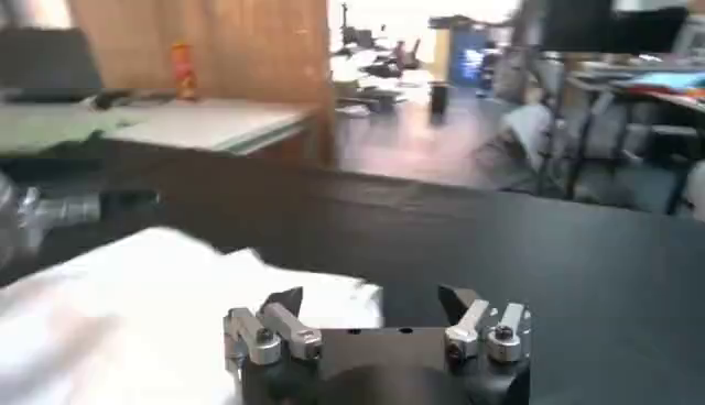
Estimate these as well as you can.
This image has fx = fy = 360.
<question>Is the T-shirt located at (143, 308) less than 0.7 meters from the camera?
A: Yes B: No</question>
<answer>A</answer>
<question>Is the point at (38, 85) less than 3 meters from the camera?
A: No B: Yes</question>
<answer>B</answer>
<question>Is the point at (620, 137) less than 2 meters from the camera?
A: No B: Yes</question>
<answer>A</answer>
